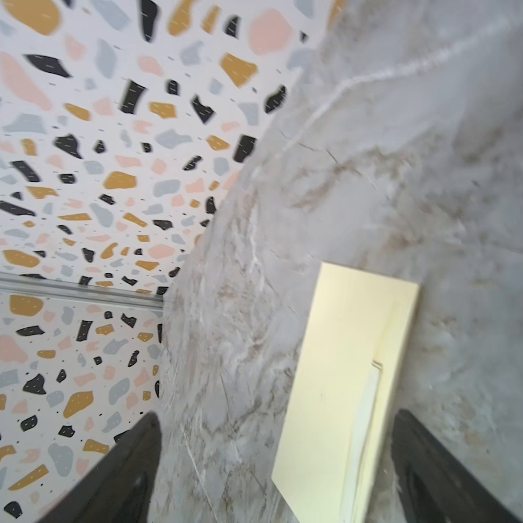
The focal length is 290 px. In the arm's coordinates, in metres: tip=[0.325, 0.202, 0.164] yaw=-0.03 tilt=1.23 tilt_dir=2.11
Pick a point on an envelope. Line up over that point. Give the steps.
Envelope: pixel (340, 385)
Going straight down, the gripper lands at: (486, 417)
Error right in the image ≈ -0.110 m
Error up in the image ≈ 0.023 m
Image right, in the arm's axes = (cos(yaw), sin(yaw)) = (cos(-0.03), sin(-0.03)) = (1.000, -0.030)
Image up, in the arm's axes = (-sin(yaw), cos(yaw)) = (0.030, 1.000)
Move = error right · image right + error up · image up = -0.110 · (1.000, -0.030) + 0.023 · (0.030, 1.000) = (-0.109, 0.026) m
New position = tip + move = (0.325, 0.202) + (-0.109, 0.026) = (0.216, 0.228) m
Length of the move = √((-0.109)² + 0.026²) = 0.112 m
Lined up before moving (within 0.02 m)? 0.112 ≥ 0.02, so no
